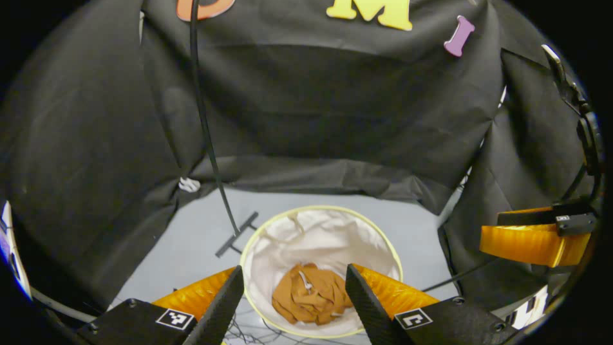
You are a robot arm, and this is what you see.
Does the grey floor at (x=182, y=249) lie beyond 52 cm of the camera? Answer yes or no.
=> Yes.
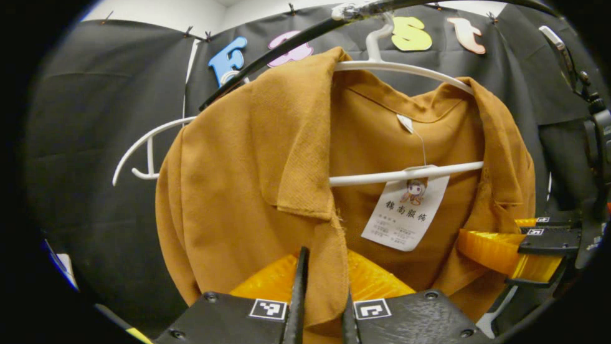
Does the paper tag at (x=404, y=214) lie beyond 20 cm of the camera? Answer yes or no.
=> No.
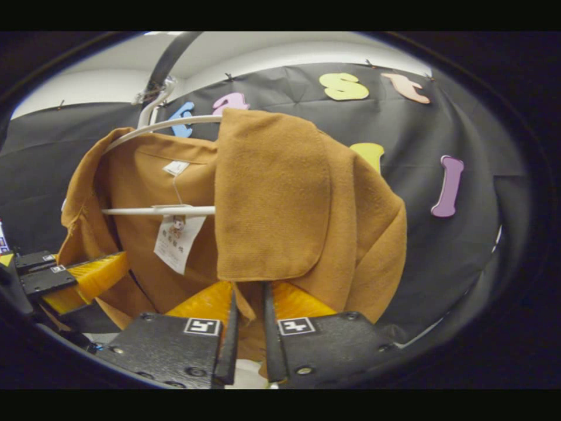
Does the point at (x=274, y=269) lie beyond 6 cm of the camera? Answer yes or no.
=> Yes.
